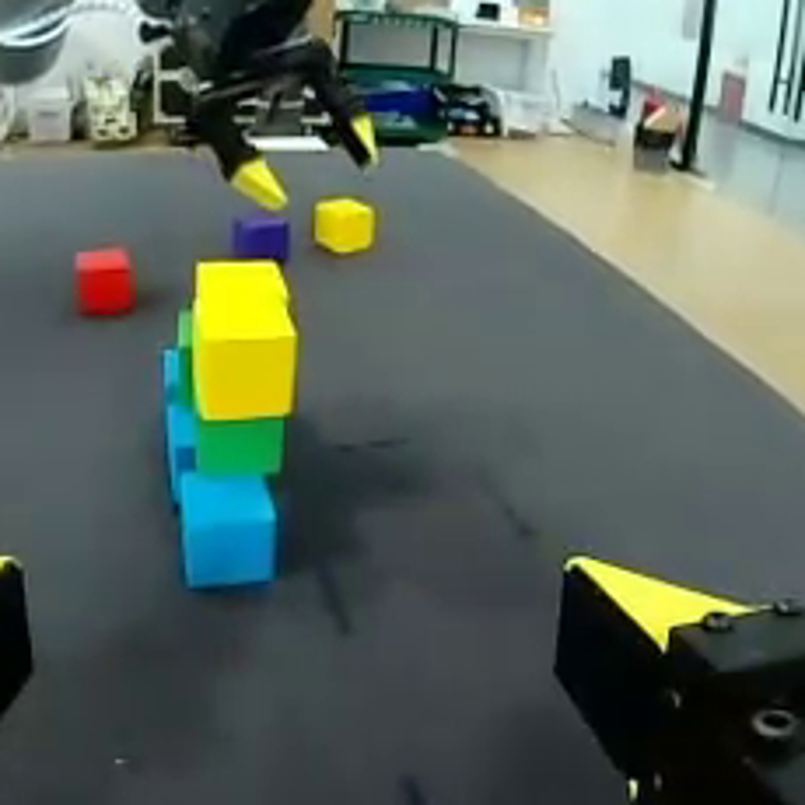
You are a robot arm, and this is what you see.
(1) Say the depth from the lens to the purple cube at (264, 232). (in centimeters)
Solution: Depth: 49.7 centimeters.
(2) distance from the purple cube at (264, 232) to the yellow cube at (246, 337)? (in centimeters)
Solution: Around 27.9 centimeters.
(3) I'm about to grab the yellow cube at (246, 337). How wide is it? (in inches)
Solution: Around 1.2 inches across.
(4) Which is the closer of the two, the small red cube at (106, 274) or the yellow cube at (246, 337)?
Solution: Going with the yellow cube.
